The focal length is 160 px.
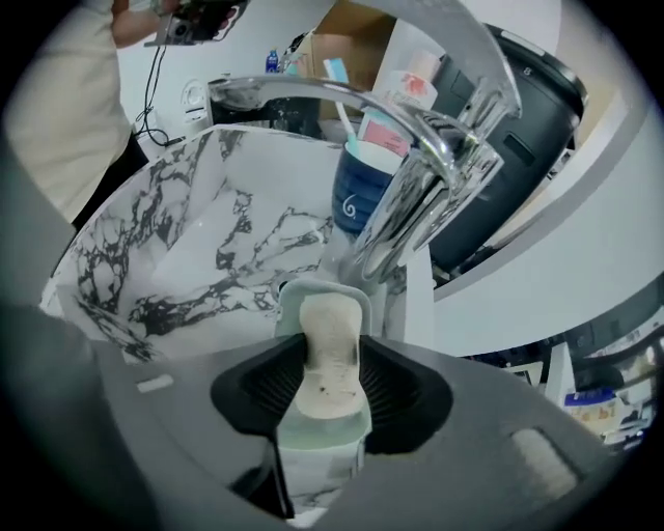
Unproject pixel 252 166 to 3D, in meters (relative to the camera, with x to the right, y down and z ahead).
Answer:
(-0.178, -0.217, 0.298)

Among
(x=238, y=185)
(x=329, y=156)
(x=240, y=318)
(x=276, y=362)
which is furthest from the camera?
(x=238, y=185)

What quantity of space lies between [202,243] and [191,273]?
69 mm

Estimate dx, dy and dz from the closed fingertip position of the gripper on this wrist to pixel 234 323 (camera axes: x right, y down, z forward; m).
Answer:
(-0.149, 0.044, 0.114)

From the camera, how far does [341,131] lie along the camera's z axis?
2.649 ft

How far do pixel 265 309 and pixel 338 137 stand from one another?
109.4 centimetres

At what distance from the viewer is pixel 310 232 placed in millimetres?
348

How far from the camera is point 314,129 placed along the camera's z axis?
0.73m

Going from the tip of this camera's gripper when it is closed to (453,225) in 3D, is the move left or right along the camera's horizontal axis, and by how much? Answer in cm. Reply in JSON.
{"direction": "right", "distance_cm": 49.3}

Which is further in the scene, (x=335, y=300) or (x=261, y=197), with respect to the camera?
(x=261, y=197)

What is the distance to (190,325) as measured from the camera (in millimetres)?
195

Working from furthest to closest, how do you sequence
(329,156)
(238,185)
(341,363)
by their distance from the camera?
(238,185)
(329,156)
(341,363)

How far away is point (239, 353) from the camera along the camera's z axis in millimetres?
72

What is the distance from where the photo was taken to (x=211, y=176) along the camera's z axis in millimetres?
282

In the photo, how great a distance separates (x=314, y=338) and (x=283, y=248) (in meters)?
0.24

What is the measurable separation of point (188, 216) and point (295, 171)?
0.842ft

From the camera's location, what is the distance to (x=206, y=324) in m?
0.21

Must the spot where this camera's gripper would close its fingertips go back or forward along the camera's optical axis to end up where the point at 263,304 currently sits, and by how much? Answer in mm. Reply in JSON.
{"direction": "forward", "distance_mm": 141}

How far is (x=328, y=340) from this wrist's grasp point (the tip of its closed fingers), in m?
0.006

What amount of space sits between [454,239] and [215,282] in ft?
2.60

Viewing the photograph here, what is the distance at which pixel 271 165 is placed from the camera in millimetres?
292

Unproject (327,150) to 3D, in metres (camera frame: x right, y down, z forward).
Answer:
(-0.008, -0.204, 0.250)

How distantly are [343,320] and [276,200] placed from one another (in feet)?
1.16

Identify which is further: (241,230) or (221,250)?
(241,230)

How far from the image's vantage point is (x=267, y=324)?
0.23m

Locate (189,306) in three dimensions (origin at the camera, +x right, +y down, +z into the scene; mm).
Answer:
(-243, 74, 208)
